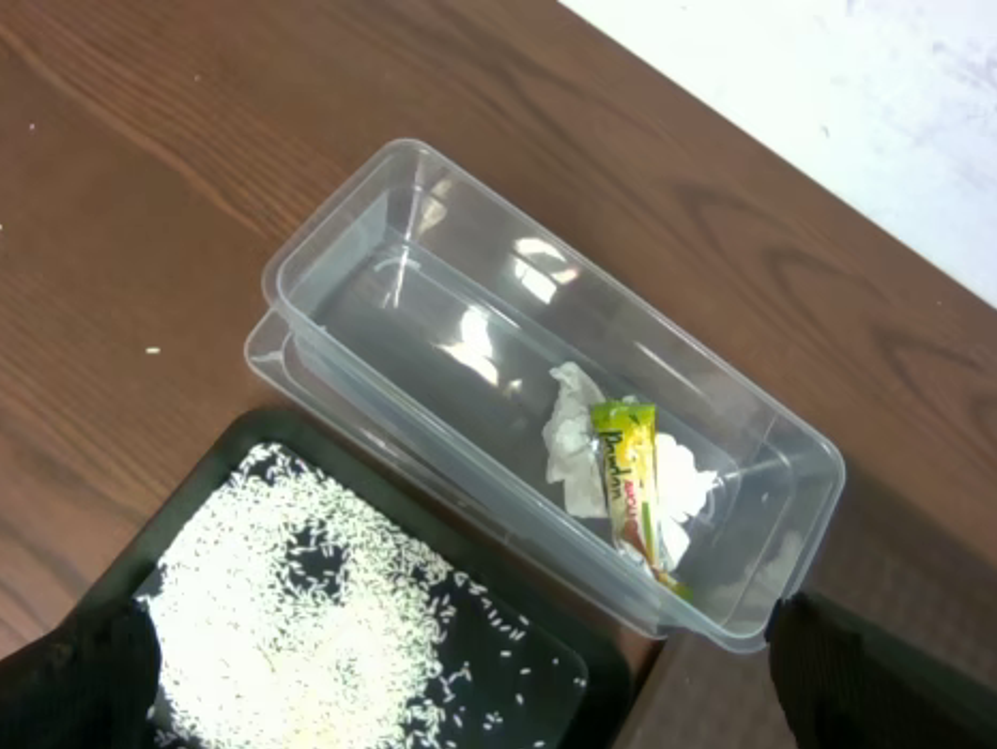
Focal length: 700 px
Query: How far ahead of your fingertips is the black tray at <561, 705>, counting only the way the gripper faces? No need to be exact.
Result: 21 centimeters
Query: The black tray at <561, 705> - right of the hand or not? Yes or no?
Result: Yes
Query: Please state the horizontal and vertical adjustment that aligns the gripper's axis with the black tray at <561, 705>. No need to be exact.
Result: 6 centimeters right; 28 centimeters down
